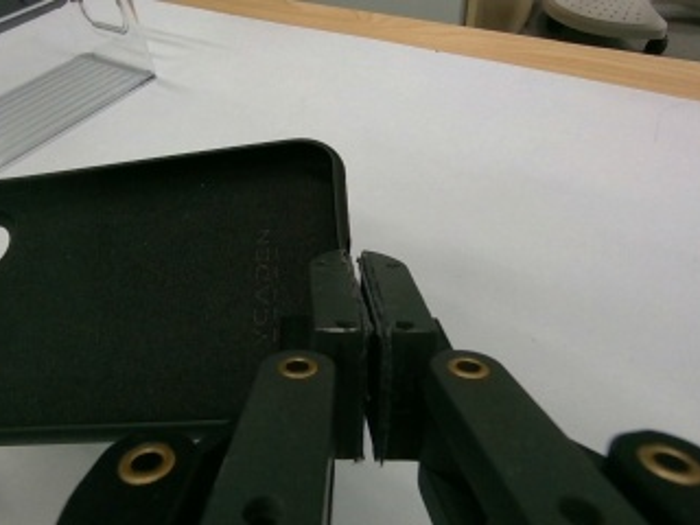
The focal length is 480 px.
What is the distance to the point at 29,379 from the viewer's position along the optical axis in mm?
94

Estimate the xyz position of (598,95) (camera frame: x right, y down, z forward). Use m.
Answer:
(0.145, -0.099, 0.291)

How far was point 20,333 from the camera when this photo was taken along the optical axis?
0.103m

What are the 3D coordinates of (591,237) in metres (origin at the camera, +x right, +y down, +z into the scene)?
(0.104, -0.011, 0.215)

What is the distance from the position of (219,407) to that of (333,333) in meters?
0.031

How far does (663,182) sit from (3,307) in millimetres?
270

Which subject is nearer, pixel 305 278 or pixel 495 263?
pixel 305 278

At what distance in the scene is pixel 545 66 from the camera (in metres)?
0.356

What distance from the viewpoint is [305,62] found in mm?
346

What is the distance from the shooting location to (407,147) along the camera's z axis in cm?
26.7

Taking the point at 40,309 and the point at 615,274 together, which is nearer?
the point at 40,309

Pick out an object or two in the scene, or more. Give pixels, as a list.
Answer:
- clear tray [14, 99]

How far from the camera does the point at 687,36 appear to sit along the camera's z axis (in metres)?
1.630

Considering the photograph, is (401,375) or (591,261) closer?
(401,375)

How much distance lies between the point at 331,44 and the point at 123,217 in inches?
11.35

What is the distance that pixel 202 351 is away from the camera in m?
0.094

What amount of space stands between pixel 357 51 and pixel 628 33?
1547 mm

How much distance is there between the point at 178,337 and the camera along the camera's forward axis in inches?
3.79
